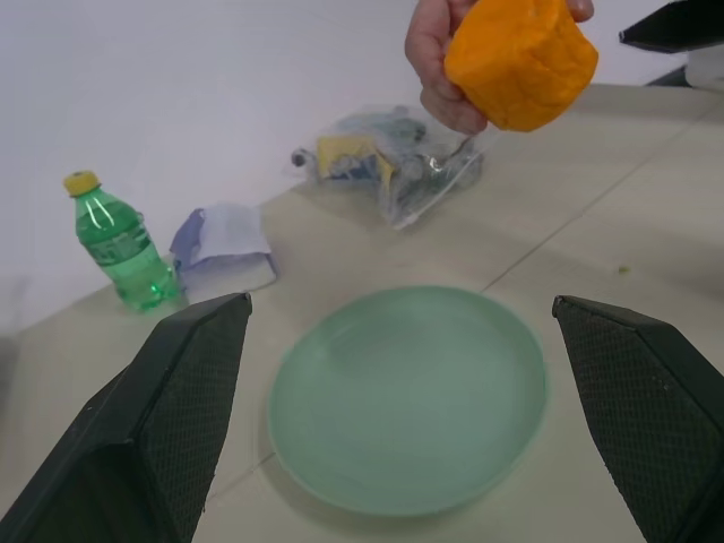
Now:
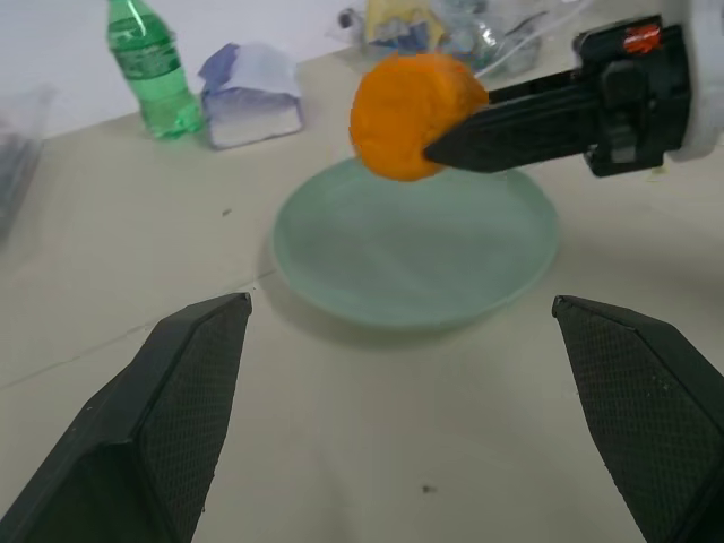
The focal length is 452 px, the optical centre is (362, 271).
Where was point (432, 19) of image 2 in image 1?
[380, 157]
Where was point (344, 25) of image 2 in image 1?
[298, 164]
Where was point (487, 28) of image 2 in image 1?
[431, 157]
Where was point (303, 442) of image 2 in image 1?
out of view
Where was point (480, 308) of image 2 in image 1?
[493, 474]
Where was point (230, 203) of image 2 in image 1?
hidden
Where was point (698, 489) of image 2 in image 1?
on the gripper
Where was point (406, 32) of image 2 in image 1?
[357, 165]
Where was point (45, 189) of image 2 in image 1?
[27, 389]
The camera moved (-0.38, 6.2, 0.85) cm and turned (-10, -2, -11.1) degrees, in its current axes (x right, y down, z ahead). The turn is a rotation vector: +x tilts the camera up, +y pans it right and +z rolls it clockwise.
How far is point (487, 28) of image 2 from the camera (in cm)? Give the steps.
Same point in image 1: (431, 157)
Lens distortion: small
With the camera's turn undone = (431, 157) rotated by (10, 2, 11.1) degrees = (482, 86)
Disparity in y = 86 − 28 = 58 px
Pixels from centre = 86 − 271 = -185 px
Depth = (focal length × move down − pixels from centre × move ahead) ÷ disparity = (452 × 6.2 − (-185) × 0.85) ÷ 58 = (2802.4 − (-157.25)) ÷ 58 = 2959.65 ÷ 58 = 51.0 cm
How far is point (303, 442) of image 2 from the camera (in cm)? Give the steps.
Same point in image 1: out of view, so can't triangulate
Estimated depth ≈ 22.6 cm
